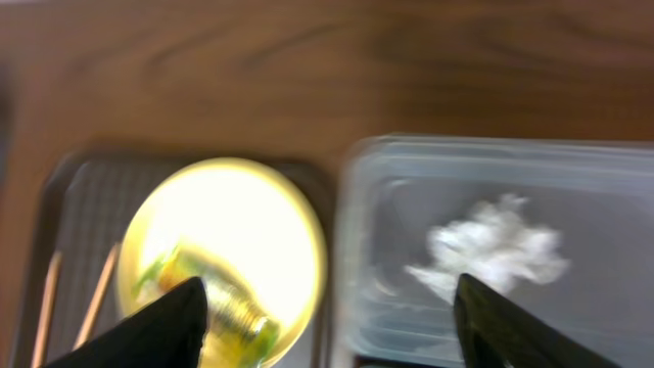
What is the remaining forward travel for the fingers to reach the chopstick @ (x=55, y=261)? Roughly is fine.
19 cm in the pointing direction.

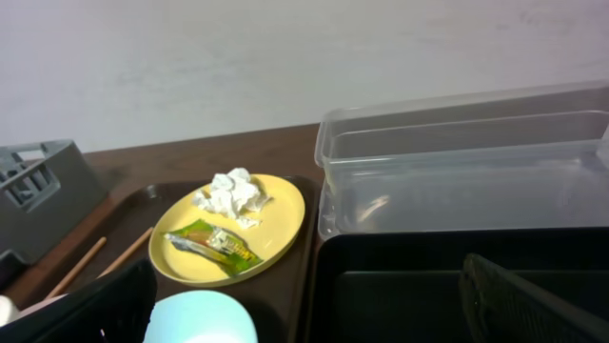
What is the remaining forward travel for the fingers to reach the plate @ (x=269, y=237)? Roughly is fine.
22 cm in the pointing direction.

